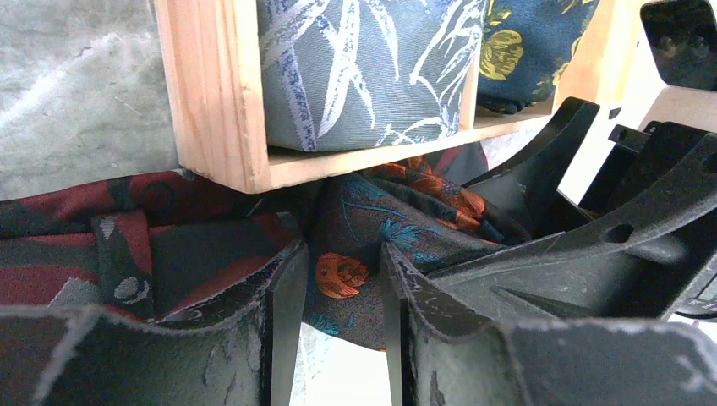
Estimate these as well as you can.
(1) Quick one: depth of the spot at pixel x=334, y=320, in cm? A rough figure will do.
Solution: Looks like 16 centimetres.
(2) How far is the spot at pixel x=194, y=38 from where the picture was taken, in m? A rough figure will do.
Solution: About 0.10 metres.
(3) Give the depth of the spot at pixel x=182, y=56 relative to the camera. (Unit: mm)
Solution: Approximately 104 millimetres.
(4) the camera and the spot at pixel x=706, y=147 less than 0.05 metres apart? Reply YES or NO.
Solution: NO
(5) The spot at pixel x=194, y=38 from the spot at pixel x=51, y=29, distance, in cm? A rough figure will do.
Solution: ~4 centimetres
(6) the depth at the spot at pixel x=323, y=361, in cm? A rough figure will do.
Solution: 21 centimetres or so.
